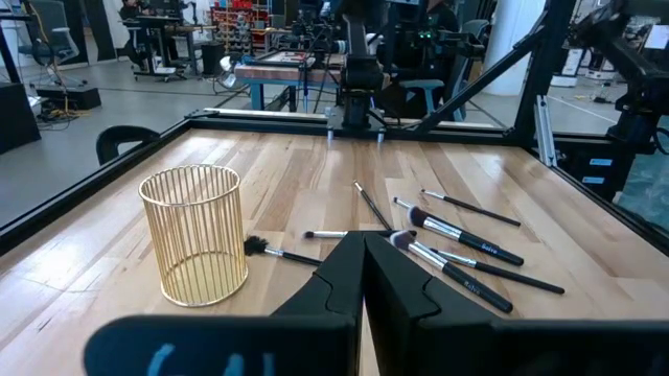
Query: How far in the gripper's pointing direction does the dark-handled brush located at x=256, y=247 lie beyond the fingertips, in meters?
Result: Roughly 0.222 meters.
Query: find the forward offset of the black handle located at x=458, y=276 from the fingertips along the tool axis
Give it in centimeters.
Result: Approximately 18.6 centimeters.
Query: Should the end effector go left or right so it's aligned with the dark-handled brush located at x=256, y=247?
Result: For the dark-handled brush located at x=256, y=247, it's left.
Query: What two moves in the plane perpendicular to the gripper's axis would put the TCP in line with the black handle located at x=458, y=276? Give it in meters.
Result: Move the gripper 0.108 meters right and 0.135 meters down.
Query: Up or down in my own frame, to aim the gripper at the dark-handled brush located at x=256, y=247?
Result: Move the gripper down.
